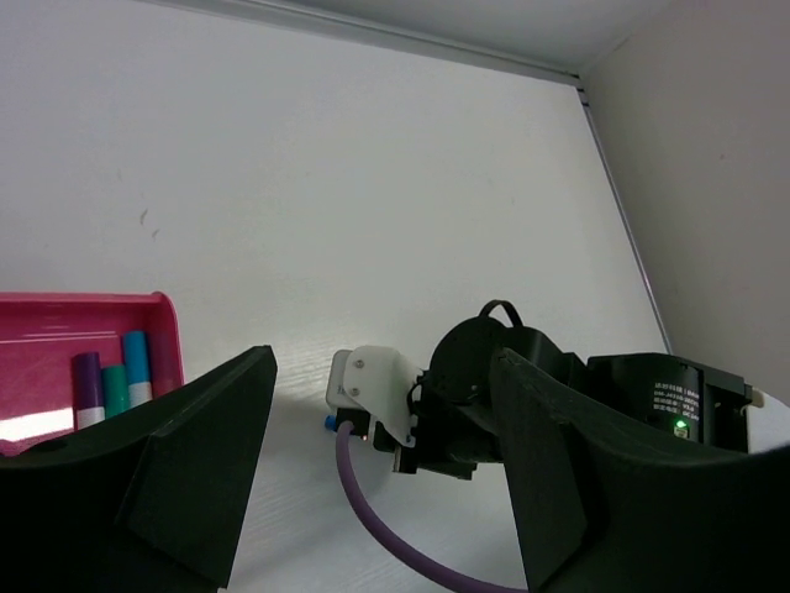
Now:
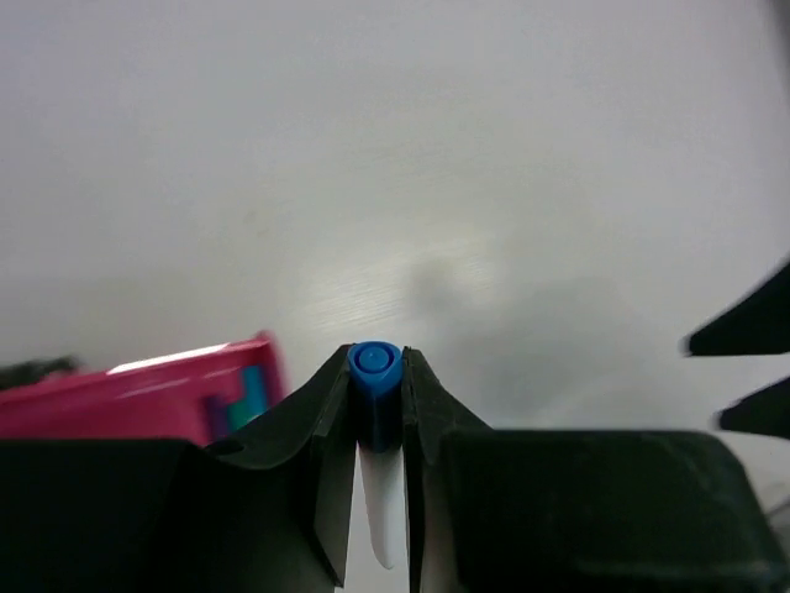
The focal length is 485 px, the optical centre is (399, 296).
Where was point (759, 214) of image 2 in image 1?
[596, 280]
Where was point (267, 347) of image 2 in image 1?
[160, 308]
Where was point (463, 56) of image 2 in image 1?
[357, 116]
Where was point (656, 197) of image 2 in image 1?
[517, 254]
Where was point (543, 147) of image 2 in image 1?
[424, 200]
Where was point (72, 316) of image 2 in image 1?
out of view
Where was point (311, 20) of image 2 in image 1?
[222, 60]
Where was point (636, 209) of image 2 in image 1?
[502, 262]
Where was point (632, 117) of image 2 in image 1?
[495, 189]
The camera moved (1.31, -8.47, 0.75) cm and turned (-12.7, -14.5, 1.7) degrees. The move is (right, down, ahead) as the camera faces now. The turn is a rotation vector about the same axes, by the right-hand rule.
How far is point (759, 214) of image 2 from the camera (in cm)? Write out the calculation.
Match in image 1: (596, 280)
Lens distortion: small
Corrected for the turn = (596, 280) rotated by (12.7, 14.5, -1.7) degrees = (769, 148)
Shift in y = 148 - 214 = -66 px
Pixels from centre = 148 - 296 = -148 px
Depth = (focal length * move down - pixels from centre * move ahead) / shift = (485 * (-8.47) - (-148) * 0.75) / (-66) = (-4107.95 - (-111)) / (-66) = -3996.95 / (-66) = 60.6 cm
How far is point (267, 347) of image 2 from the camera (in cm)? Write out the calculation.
Match in image 1: (160, 308)
Lens distortion: small
Corrected for the turn = (160, 308) rotated by (12.7, 14.5, -1.7) degrees = (295, 207)
Shift in y = 207 - 347 = -140 px
Pixels from centre = 207 - 296 = -89 px
Depth = (focal length * move down - pixels from centre * move ahead) / shift = (485 * (-8.47) - (-89) * 0.75) / (-140) = (-4107.95 - (-66.75)) / (-140) = -4041.2 / (-140) = 28.9 cm
